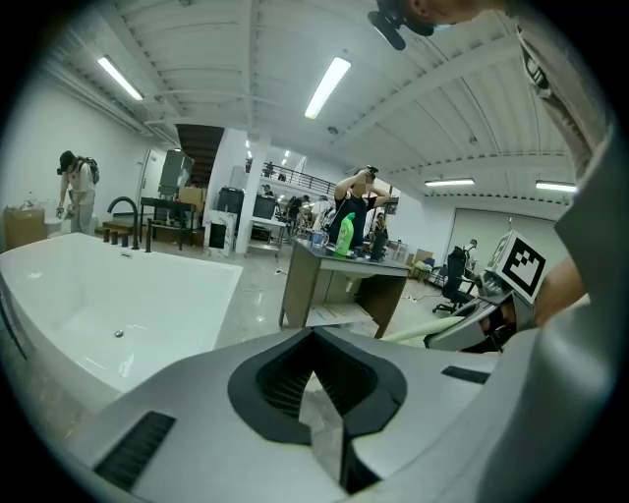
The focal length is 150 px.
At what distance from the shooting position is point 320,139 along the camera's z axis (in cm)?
297.6

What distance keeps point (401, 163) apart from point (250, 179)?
3.405m

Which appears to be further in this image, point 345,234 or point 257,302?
point 257,302

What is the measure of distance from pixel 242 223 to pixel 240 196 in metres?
0.684

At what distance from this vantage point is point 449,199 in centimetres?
366.6

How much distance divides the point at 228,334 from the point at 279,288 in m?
1.425

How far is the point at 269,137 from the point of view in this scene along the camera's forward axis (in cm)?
260.3

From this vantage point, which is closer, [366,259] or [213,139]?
[366,259]

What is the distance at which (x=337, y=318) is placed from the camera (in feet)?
3.664

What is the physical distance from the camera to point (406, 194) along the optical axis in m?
4.169

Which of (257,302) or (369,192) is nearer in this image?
(369,192)

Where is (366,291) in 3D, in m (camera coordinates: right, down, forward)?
(0.485, 0.378, 1.359)

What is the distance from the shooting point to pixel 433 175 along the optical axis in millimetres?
2916

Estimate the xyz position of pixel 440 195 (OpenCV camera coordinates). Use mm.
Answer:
(4162, -1865, 3908)

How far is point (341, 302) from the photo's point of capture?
4.567 ft

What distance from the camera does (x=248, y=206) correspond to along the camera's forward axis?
108.27 inches

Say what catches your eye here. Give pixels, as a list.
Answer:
- tub (109,295)

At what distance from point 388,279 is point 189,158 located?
449.8 cm
